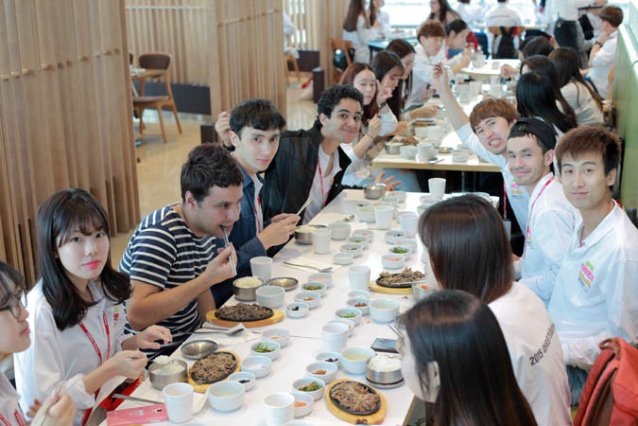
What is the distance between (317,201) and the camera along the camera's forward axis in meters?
4.13

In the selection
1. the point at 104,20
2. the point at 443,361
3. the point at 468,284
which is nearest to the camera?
the point at 443,361

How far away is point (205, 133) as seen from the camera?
21.2 feet

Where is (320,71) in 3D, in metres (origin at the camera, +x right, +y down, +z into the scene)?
(0.03, -2.14, 10.55)

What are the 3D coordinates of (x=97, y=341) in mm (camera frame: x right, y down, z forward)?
(-727, 421, 2287)

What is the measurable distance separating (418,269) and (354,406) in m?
1.16

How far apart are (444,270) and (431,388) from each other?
55 centimetres

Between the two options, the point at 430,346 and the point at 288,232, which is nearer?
the point at 430,346

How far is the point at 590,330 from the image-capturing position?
2557 mm

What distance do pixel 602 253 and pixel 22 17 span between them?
365 cm

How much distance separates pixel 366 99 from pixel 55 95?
2.16 m

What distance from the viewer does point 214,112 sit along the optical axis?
21.9 feet

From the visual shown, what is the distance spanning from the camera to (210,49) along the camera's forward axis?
261 inches

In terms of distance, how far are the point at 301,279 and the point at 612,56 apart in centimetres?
581

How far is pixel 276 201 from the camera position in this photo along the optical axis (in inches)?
158

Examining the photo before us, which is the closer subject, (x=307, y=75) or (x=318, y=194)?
(x=318, y=194)

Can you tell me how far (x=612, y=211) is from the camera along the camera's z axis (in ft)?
8.41

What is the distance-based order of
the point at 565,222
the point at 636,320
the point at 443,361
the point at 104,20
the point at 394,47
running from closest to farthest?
1. the point at 443,361
2. the point at 636,320
3. the point at 565,222
4. the point at 104,20
5. the point at 394,47

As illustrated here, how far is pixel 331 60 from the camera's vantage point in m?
11.0

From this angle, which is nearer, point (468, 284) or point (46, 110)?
point (468, 284)

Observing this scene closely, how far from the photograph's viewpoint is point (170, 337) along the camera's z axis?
7.79ft

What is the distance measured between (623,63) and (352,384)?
4598 mm

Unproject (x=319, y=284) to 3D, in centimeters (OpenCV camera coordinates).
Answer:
(0, 29, 285)
